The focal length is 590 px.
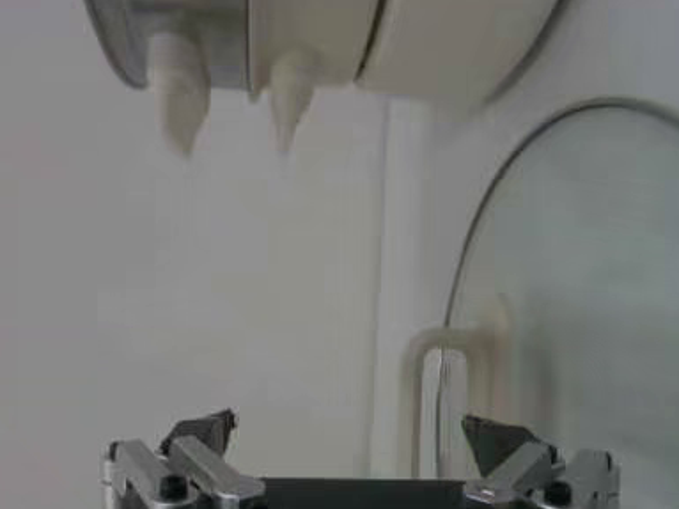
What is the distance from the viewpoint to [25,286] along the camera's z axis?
1.956ft

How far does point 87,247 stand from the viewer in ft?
1.995

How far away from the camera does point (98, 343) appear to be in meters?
0.598

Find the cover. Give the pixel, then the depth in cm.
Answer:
(642, 343), 22.8 cm

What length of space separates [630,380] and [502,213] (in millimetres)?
143

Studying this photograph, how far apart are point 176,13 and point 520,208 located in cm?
20.3

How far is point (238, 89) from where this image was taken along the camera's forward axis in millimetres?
299

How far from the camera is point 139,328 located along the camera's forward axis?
604 millimetres

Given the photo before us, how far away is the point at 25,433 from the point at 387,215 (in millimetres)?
437

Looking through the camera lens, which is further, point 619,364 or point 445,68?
point 445,68

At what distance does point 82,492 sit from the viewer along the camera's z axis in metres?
0.578

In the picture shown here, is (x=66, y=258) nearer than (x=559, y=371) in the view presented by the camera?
No

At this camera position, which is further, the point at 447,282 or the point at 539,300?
the point at 447,282

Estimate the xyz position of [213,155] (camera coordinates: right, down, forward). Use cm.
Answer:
(-13.6, -10.6, 63.5)

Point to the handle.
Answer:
(438, 396)

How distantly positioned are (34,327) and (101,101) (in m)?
0.248

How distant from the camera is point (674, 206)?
0.217 m

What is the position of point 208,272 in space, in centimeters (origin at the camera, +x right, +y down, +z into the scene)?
(-14.0, 1.9, 61.9)

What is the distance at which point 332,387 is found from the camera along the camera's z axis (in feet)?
2.035
